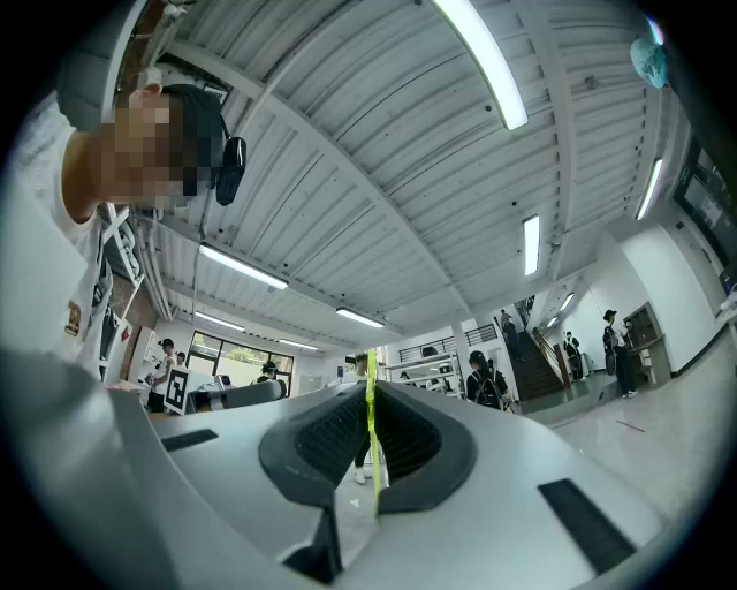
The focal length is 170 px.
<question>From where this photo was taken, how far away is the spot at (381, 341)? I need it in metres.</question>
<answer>~5.38 metres.</answer>
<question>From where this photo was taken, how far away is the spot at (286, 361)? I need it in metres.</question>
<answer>~5.89 metres.</answer>
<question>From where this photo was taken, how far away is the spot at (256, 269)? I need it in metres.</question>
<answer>~2.02 metres.</answer>
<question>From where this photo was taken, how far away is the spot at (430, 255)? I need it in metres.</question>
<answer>~2.16 metres.</answer>
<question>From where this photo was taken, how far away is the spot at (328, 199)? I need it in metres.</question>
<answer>~1.73 metres.</answer>
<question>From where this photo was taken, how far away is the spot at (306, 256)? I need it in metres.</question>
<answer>~2.42 metres.</answer>
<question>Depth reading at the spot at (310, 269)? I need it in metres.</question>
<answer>~2.66 metres.</answer>
